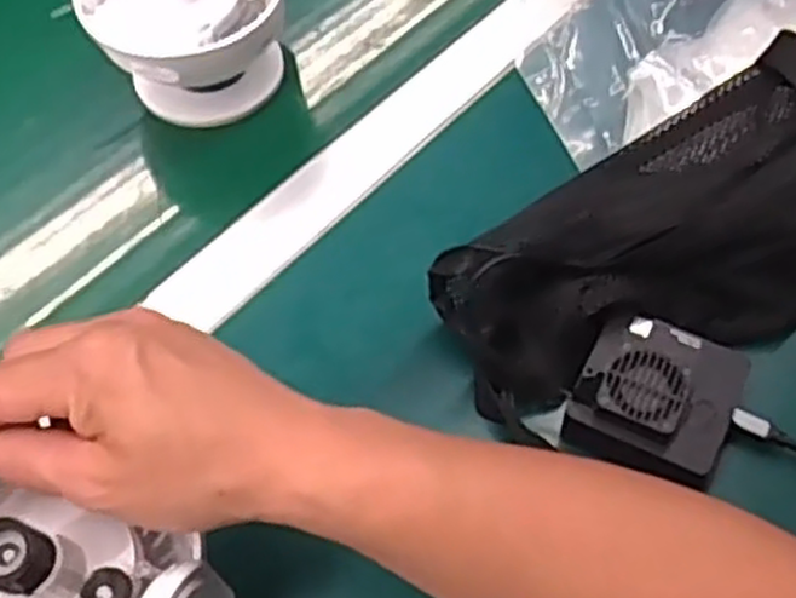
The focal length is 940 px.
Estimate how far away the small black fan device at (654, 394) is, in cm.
47.4
